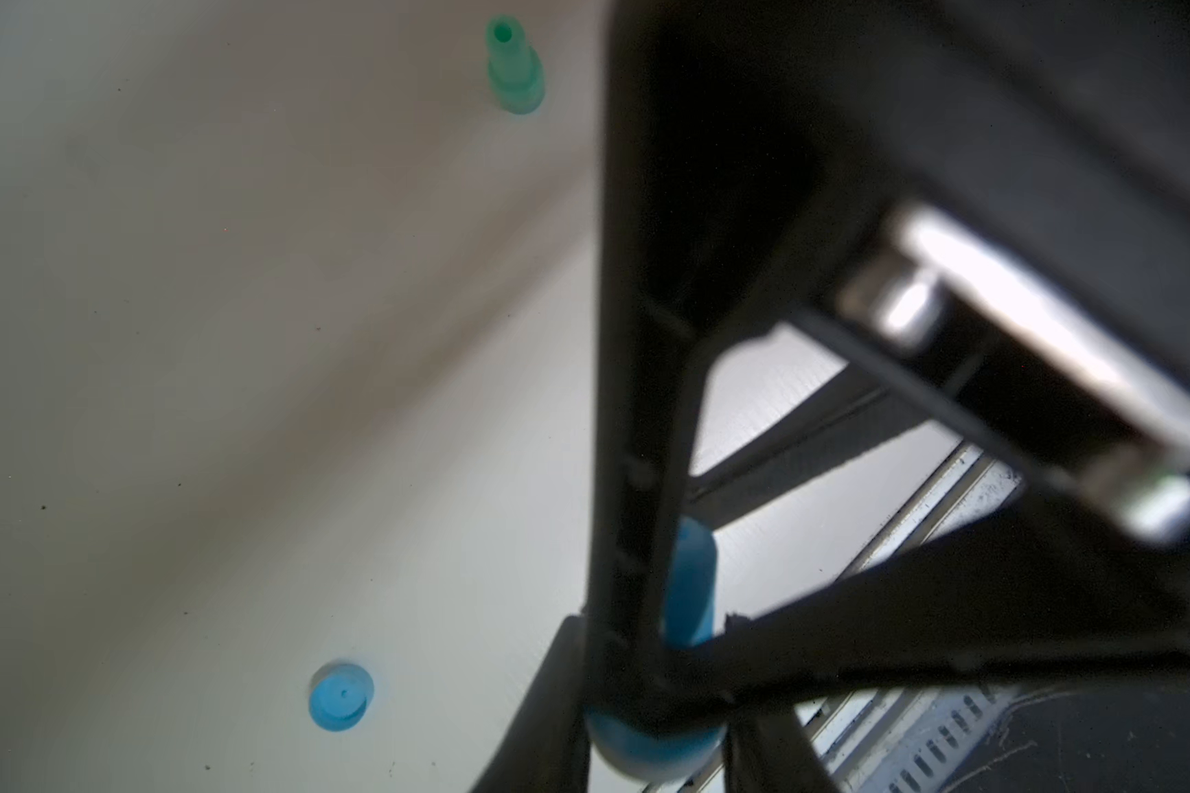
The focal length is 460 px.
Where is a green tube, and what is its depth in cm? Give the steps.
Location: (514, 71)
Opposite edges: (487, 68), (540, 61)
Apparent size = sqrt((540 - 487)^2 + (68 - 61)^2) = 53 px
Physical size ≈ 2.5 cm
Distance from the camera = focal length * physical size / apparent size = 460 * 2.5 / 53 = 21.7 cm
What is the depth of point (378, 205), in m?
0.224
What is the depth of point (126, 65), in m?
0.207
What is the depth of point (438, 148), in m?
0.228
